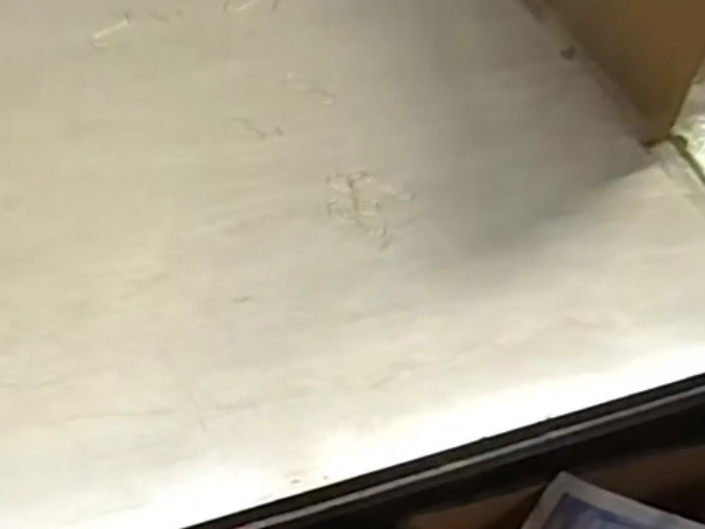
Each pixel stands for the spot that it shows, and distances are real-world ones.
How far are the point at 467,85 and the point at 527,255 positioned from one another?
0.158 m

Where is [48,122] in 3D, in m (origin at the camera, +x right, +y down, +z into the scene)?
(-0.208, -0.096, 0.570)

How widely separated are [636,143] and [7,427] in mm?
467

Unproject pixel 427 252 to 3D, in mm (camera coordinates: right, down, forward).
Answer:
(44, -4, 555)

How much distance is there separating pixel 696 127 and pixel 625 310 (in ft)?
0.565

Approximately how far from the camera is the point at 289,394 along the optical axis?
470 millimetres

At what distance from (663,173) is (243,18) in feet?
1.058

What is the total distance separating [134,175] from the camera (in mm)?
551

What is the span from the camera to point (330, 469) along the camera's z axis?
0.447m

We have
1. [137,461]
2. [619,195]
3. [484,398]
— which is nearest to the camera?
[137,461]

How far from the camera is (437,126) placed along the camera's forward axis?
2.065 ft

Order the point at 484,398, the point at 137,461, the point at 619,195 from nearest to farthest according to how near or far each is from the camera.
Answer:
1. the point at 137,461
2. the point at 484,398
3. the point at 619,195

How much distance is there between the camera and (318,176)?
0.583 meters

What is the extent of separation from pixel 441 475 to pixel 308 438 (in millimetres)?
80

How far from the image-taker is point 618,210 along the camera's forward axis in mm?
606

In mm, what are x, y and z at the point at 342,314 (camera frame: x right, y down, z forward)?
(-8, 31, 510)

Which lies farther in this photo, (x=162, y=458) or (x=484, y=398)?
(x=484, y=398)

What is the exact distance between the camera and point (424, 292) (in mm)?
534

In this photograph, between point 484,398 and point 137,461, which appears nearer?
point 137,461

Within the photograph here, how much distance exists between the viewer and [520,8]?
28.94 inches

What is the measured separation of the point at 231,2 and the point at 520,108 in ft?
0.766

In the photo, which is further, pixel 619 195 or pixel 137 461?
pixel 619 195

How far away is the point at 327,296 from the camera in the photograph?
51.7cm
